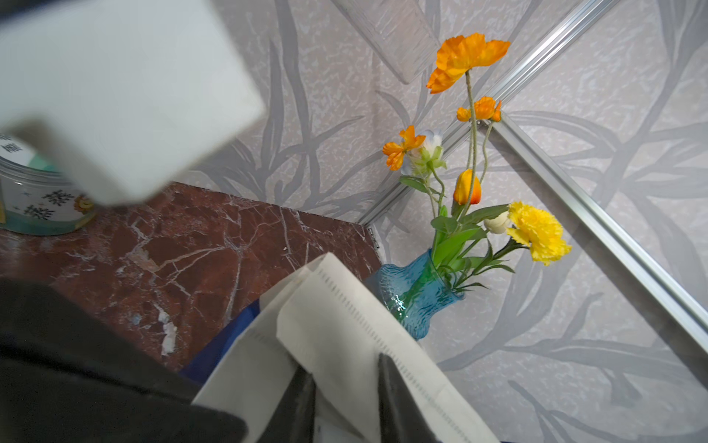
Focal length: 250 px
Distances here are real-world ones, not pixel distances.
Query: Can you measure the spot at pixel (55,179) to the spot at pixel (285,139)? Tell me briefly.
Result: It comes to 30 cm.
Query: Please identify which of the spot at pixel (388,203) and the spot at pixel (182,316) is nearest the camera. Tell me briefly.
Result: That would be the spot at pixel (182,316).
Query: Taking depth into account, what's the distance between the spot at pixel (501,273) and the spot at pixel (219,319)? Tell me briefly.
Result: I get 51 cm.
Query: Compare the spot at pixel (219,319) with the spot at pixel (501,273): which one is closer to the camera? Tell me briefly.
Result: The spot at pixel (219,319) sits closer.
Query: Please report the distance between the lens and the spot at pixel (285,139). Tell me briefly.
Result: The depth is 46 cm.
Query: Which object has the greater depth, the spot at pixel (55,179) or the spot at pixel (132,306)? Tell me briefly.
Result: That would be the spot at pixel (132,306).
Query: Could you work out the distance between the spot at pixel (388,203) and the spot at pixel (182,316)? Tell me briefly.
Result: Looks like 52 cm.
